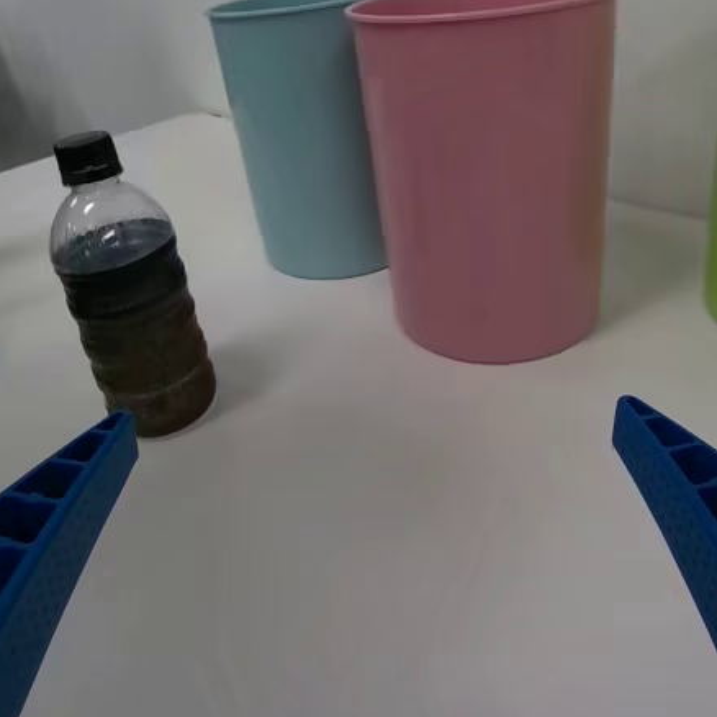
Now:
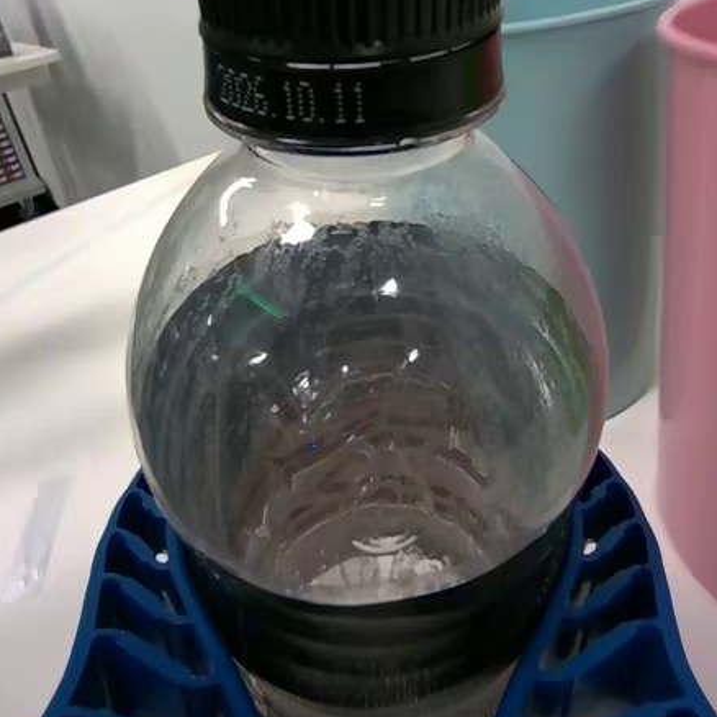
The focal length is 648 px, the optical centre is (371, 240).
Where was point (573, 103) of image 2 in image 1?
[326, 54]
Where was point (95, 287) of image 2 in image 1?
[27, 220]
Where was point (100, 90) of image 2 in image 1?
[24, 84]
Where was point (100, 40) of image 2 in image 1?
[25, 36]
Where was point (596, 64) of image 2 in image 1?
[336, 32]
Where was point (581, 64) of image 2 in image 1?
[327, 31]
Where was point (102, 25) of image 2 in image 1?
[27, 23]
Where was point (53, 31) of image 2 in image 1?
out of view
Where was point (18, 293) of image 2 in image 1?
out of view
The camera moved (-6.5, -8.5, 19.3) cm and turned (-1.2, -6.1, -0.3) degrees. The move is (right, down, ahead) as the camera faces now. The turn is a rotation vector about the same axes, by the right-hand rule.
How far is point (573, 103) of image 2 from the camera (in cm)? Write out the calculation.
Match in image 1: (326, 54)
Lens distortion: small
Corrected for the turn = (326, 54) rotated by (1.2, 6.1, 0.3) degrees = (396, 39)
Parallax in x = 396 - 573 = -177 px
Pixels from centre = 396 - 371 = 25 px
Depth = (focal length · move right - pixels from centre · move ahead) / parallax = (648 · (-6.5) - 25 · 19.3) / (-177) = (-4212 - 482.5) / (-177) = -4694.5 / (-177) = 26.5 cm
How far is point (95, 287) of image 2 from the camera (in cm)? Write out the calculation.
Match in image 1: (27, 220)
Lens distortion: small
Corrected for the turn = (27, 220) rotated by (1.2, 6.1, 0.3) degrees = (111, 206)
Parallax in y = 206 - 287 = -81 px
Pixels from centre = 206 - 240 = -34 px
Depth = (focal length · move down - pixels from centre · move ahead) / parallax = (648 · (-8.5) - (-34) · 19.3) / (-81) = (-5508 - (-656.2)) / (-81) = -4851.8 / (-81) = 59.9 cm
